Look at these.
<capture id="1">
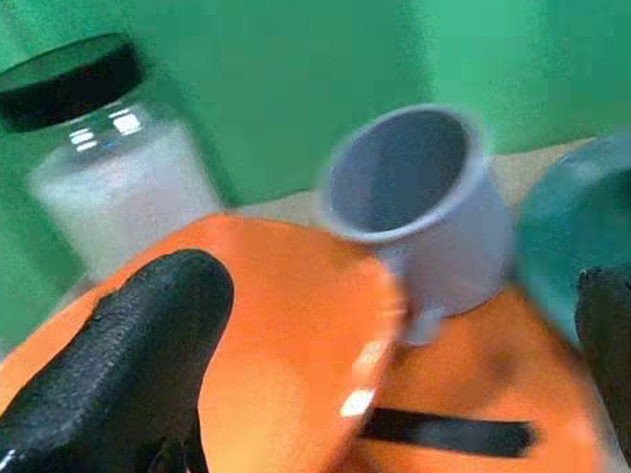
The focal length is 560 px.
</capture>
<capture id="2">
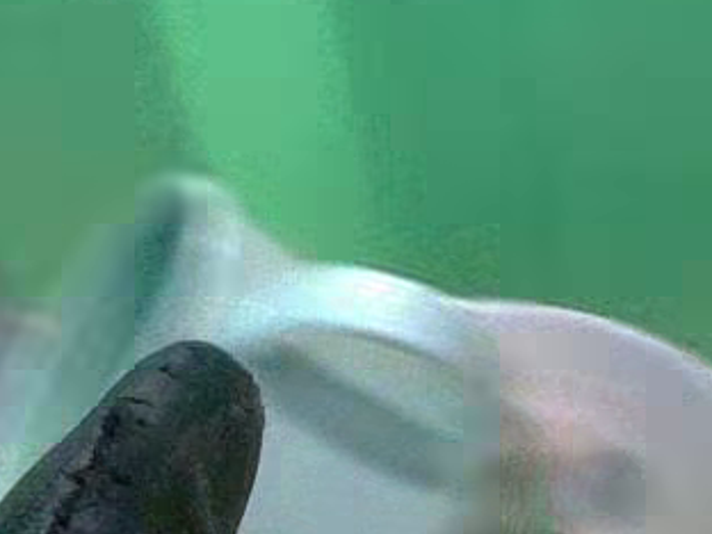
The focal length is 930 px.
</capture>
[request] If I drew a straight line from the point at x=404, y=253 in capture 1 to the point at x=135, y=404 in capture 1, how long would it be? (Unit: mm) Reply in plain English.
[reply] It's about 173 mm.
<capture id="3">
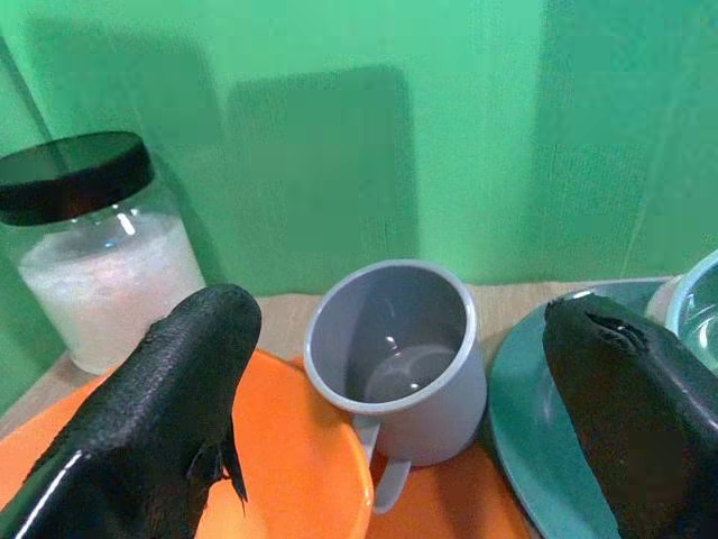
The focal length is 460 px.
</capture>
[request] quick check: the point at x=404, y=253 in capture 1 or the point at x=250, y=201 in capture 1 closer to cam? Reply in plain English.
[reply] The point at x=404, y=253 in capture 1 is the nearer one.
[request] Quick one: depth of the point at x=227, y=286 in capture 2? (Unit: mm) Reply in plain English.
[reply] It's about 170 mm away.
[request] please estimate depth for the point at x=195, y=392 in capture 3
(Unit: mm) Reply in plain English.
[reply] Estimated at 70 mm.
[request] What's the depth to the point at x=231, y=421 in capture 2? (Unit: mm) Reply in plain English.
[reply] I'd say 94 mm.
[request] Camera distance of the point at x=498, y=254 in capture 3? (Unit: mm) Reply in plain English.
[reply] It's about 351 mm away.
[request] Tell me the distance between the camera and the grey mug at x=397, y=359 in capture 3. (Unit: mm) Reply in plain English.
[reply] The camera is 256 mm from the grey mug at x=397, y=359 in capture 3.
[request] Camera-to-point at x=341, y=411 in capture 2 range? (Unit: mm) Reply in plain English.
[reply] The point at x=341, y=411 in capture 2 sits about 166 mm away.
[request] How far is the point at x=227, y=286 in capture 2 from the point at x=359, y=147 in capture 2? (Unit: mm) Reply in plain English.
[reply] ~194 mm
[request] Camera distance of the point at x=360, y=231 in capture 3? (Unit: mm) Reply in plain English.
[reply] Looks like 351 mm.
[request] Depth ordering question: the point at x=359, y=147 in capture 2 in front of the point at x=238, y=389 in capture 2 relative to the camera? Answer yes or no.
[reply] No
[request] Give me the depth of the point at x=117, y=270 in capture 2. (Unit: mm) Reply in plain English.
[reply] The point at x=117, y=270 in capture 2 sits about 215 mm away.
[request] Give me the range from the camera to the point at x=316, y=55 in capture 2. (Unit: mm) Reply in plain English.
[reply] Its depth is about 349 mm.
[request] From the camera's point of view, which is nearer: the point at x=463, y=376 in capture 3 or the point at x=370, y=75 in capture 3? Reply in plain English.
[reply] The point at x=463, y=376 in capture 3, by the look of it.
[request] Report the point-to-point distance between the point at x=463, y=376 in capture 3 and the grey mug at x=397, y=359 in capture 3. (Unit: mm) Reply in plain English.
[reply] I get 69 mm.
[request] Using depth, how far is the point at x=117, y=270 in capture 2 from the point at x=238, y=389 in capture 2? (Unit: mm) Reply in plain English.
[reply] ~125 mm
